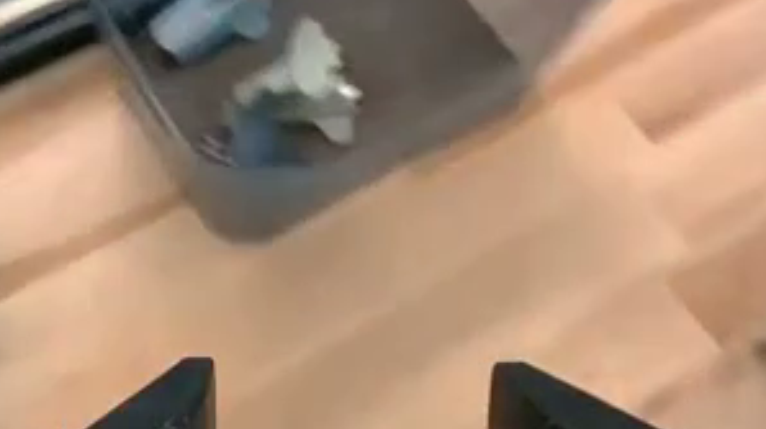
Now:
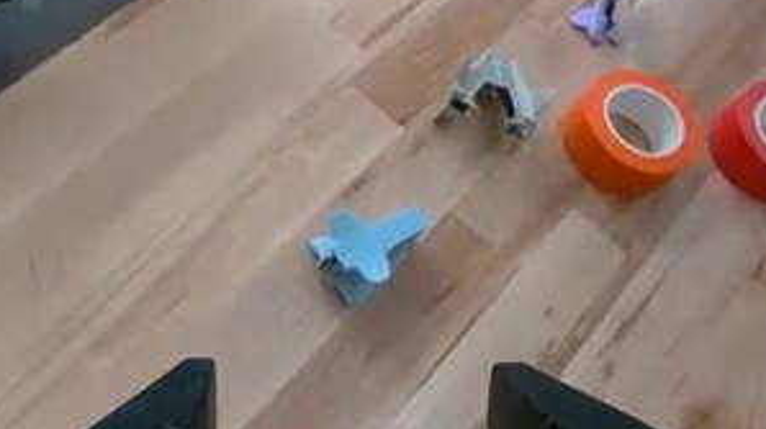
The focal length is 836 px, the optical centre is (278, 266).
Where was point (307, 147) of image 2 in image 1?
[605, 349]
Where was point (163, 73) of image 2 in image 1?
[461, 234]
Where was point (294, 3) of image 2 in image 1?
[616, 175]
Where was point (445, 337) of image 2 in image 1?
out of view
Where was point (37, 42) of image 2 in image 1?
[340, 187]
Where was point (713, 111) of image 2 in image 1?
out of view
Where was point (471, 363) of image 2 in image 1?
out of view
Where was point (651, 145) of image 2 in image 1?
out of view
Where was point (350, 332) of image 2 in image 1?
out of view
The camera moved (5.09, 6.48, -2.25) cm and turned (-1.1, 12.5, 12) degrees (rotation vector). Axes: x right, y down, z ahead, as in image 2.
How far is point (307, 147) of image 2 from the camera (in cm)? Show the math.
In image 1: (605, 349)
Lens distortion: small
With the camera's turn undone = (605, 349) rotated by (1.1, -12.5, -12) degrees = (417, 281)
Shift in y = 281 - 147 = 134 px
Pixels from centre = 281 - 266 = 15 px
Depth = (focal length * move down - pixels from centre * move ahead) / shift = (836 * 6.48 - 15 * (-2.25)) / 134 = (5417.28 - (-33.75)) / 134 = 5451.03 / 134 = 40.7 cm
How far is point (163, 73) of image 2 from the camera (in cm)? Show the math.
In image 1: (461, 234)
Lens distortion: small
With the camera's turn undone = (461, 234) rotated by (1.1, -12.5, -12) degrees = (265, 201)
Shift in y = 201 - 73 = 128 px
Pixels from centre = 201 - 266 = -65 px
Depth = (focal length * move down - pixels from centre * move ahead) / shift = (836 * 6.48 - (-65) * (-2.25)) / 128 = (5417.28 - 146.25) / 128 = 5271.03 / 128 = 41.2 cm
